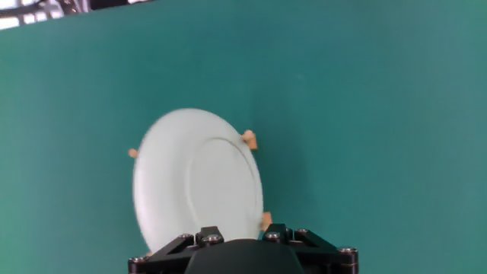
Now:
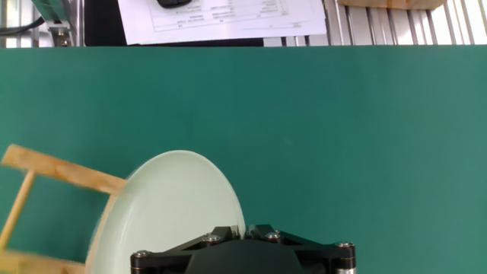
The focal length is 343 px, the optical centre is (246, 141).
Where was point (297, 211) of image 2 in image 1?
[334, 142]
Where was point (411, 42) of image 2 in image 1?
out of view
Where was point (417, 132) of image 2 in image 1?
[449, 32]
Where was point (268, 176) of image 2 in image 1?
[296, 114]
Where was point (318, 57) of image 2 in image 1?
out of view
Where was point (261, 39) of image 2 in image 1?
out of view
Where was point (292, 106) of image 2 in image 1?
[306, 38]
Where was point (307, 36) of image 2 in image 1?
out of view
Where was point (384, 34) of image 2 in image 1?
out of view
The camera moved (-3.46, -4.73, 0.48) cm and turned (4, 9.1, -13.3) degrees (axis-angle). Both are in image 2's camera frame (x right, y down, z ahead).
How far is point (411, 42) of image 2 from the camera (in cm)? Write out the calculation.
In image 1: out of view, so can't triangulate
Estimated depth ≈ 58.9 cm
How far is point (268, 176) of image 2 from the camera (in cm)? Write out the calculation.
In image 1: (296, 114)
Lens distortion: small
With the camera's turn undone = (296, 114) rotated by (-4, -9.1, 13.3) degrees = (244, 144)
Shift in y = 144 − 176 = -32 px
Pixels from centre = 144 − 141 = 3 px
Depth = (focal length × move down − pixels from centre × move ahead) / shift = (343 × (-4.73) − 3 × 0.48) / (-32) = (-1622.39 − 1.44) / (-32) = -1623.83 / (-32) = 50.7 cm
